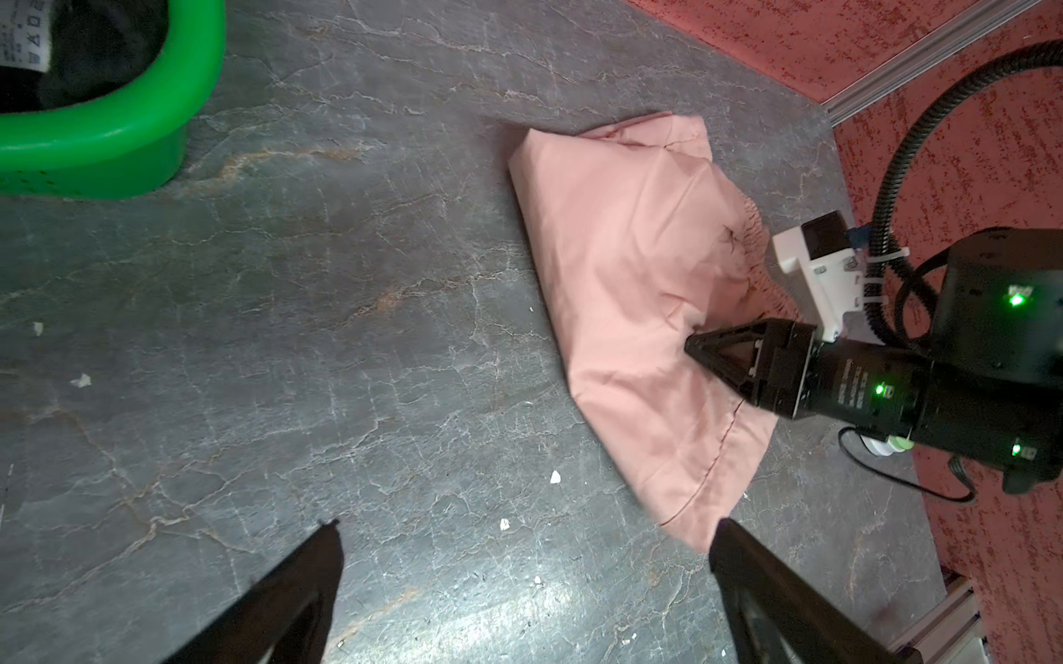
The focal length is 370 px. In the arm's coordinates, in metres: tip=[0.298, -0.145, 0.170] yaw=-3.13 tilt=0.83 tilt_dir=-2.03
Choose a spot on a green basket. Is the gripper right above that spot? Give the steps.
Green basket: at (115, 131)
Going straight down, the gripper lands at: (407, 480)
Error right in the image ~ -0.122 m
Error up in the image ~ 0.118 m
Image right, in the arm's axes = (cos(yaw), sin(yaw)) = (cos(-3.13), sin(-3.13)) = (-1.000, -0.012)
Image up, in the arm's axes = (-sin(yaw), cos(yaw)) = (0.012, -1.000)
Move = error right * image right + error up * image up = -0.122 * (-1.000, -0.012) + 0.118 * (0.012, -1.000) = (0.123, -0.117) m
New position = tip + move = (0.298, -0.145) + (0.123, -0.117) = (0.421, -0.262) m
Length of the move = sqrt(0.123**2 + (-0.117)**2) = 0.170 m
Lined up (within 0.02 m)? 0.170 >= 0.02, so no
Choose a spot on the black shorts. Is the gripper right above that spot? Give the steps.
Black shorts: at (86, 51)
Going straight down, the gripper lands at: (407, 480)
Error right in the image ~ -0.141 m
Error up in the image ~ 0.154 m
Image right, in the arm's axes = (cos(yaw), sin(yaw)) = (cos(-3.13), sin(-3.13)) = (-1.000, -0.012)
Image up, in the arm's axes = (-sin(yaw), cos(yaw)) = (0.012, -1.000)
Move = error right * image right + error up * image up = -0.141 * (-1.000, -0.012) + 0.154 * (0.012, -1.000) = (0.143, -0.152) m
New position = tip + move = (0.298, -0.145) + (0.143, -0.152) = (0.441, -0.297) m
Length of the move = sqrt(0.143**2 + (-0.152)**2) = 0.209 m
Lined up (within 0.02 m)? 0.209 >= 0.02, so no
